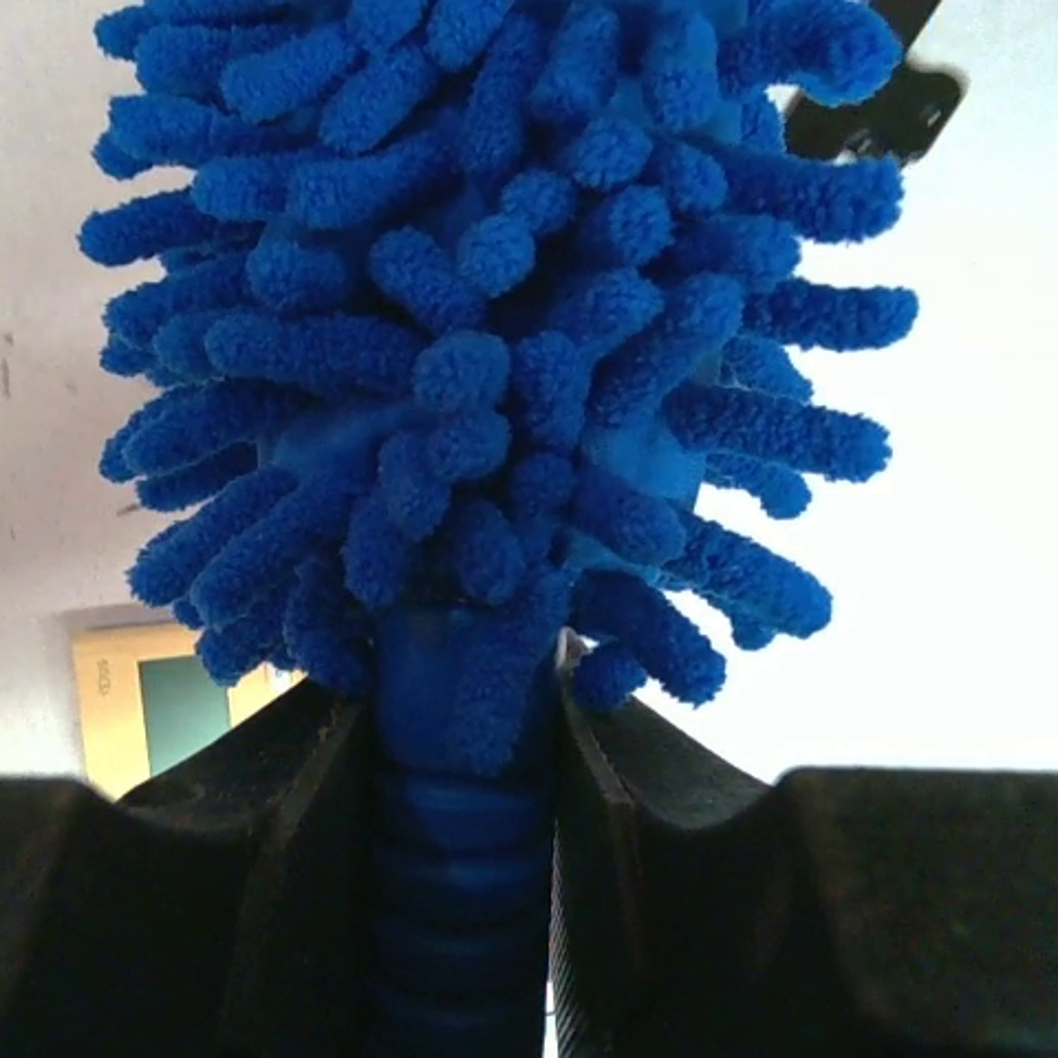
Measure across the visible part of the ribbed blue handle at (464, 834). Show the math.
Real size ≈ 2.0 cm
Edge pixels: (379, 832), (551, 837)
Size in pixels = sqrt((551 - 379)^2 + (837 - 832)^2) = 172 px
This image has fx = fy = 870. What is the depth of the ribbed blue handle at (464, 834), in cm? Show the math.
Depth = focal length * real size / size in pixels = 870 * 2.0 / 172 = 10.1 cm
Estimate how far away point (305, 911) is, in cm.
6.6
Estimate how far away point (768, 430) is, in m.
0.097
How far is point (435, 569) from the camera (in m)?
0.098
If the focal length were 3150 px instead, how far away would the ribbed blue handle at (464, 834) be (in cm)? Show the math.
Depth = focal length * real size / size in pixels = 3150 * 2.0 / 172 = 36.6 cm
